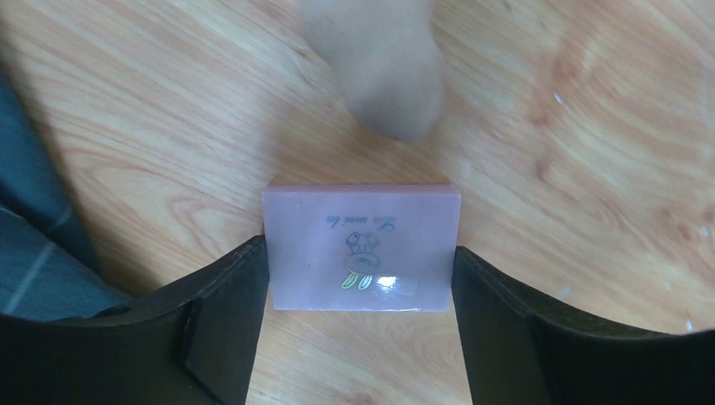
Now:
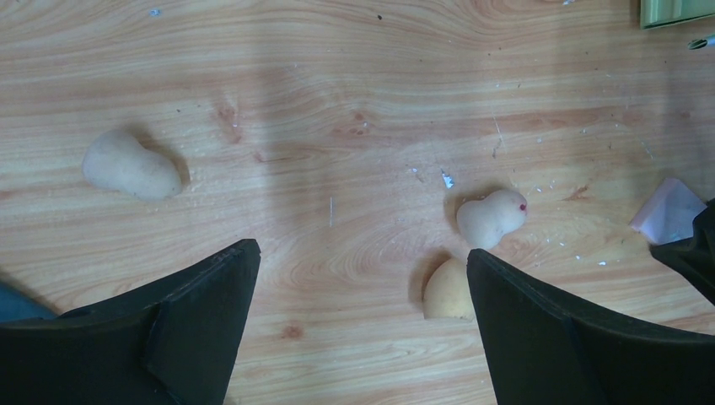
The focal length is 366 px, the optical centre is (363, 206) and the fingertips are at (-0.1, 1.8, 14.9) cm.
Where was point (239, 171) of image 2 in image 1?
[497, 166]
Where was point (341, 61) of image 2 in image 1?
out of view
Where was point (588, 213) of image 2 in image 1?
out of view
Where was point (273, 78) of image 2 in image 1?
[678, 73]
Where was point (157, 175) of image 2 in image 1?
[429, 97]
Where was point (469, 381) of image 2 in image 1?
out of view
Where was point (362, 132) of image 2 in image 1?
[689, 240]
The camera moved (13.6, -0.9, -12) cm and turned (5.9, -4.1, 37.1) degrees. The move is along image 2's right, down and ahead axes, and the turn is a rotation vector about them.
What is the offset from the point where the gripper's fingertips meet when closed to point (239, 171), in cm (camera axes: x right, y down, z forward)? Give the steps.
In image 1: (497, 166)
Lens distortion: small
Without the rotation = (497, 166) rotated by (-5.9, 4.1, -37.1) degrees = (483, 119)
Shift in x = 483 − 239 = 244 px
Pixels from centre = 483 − 363 = 120 px
Depth = (focal length × move right − pixels from centre × move ahead) / shift = (366 × 13.6 − 120 × (-12)) / 244 = (4977.6 − (-1440)) / 244 = 6417.6 / 244 = 26.3 cm
Right of the camera = (x − centre x) × depth / focal length = (239 − 363) × 26.3 / 366 = -8.9 cm
Down from the camera = (y − centre y) × depth / focal length = (171 − 206) × 26.3 / 366 = -2.5 cm
From the fingertips = (right, down, depth) − fingertips = (-8.9, -2.5, 26.3) − (-0.1, 1.8, 14.9) = (-8.8, -4.3, 11.4) cm
Between the fingers? no
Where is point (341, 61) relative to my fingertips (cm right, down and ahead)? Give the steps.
In image 1: out of view, so can't triangulate
Depth by eye ≈ 25.5 cm
Right of the camera = (x − centre x) × depth / focal length = (341 − 363) × 25.5 / 366 = -1.5 cm
Down from the camera = (y − centre y) × depth / focal length = (61 − 206) × 25.5 / 366 = -10.1 cm
From the fingertips = (right, down, depth) − fingertips = (-1.5, -10.1, 25.5) − (-0.1, 1.8, 14.9) = (-1.4, -11.9, 10.6) cm
Between the fingers? no
